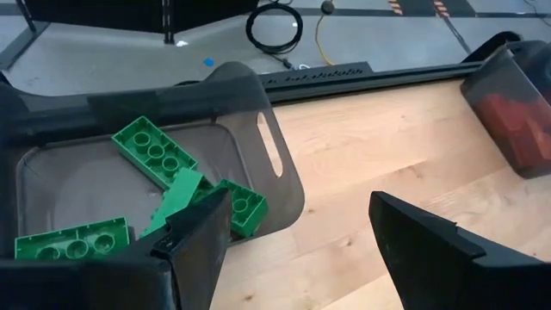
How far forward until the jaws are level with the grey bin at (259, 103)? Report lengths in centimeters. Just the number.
13.7
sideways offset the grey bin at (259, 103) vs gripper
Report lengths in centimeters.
left by 2.6
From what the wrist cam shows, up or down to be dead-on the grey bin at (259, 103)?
up
